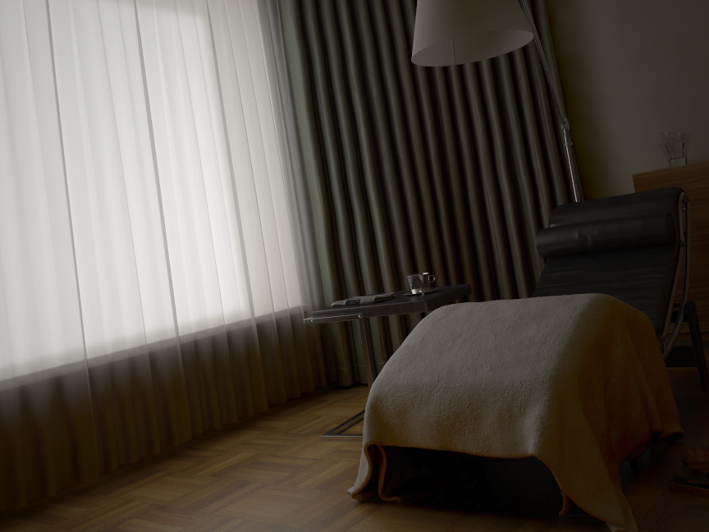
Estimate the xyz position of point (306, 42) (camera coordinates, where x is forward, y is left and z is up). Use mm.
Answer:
(3951, 268, 1249)

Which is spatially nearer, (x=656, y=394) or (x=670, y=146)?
(x=656, y=394)

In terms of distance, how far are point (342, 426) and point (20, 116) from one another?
180cm

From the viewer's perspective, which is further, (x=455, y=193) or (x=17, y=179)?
(x=455, y=193)

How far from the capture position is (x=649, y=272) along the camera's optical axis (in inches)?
115

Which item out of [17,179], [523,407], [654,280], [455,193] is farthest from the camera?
[455,193]

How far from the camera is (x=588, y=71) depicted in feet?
13.7

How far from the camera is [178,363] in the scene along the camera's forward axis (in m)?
3.19

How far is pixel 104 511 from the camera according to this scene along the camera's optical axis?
256cm

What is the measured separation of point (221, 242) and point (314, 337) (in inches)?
30.8

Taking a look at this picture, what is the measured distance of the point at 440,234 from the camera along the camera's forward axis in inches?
160

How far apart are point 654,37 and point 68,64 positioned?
3.06 m

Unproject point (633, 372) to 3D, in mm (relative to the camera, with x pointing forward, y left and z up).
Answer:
(2186, -817, -307)

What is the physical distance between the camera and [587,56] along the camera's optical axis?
4.17 metres

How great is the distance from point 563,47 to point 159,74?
240 centimetres

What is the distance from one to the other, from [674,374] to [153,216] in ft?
7.74

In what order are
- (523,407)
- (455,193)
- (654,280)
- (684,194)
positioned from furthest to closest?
(455,193)
(684,194)
(654,280)
(523,407)

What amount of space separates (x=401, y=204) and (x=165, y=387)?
160 centimetres

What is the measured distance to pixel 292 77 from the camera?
3.94 metres

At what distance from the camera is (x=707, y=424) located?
2503mm

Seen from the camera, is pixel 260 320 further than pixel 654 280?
Yes

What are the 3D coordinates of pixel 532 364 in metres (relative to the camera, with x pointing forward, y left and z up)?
(1.97, -0.47, -0.26)

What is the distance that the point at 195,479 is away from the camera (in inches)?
109
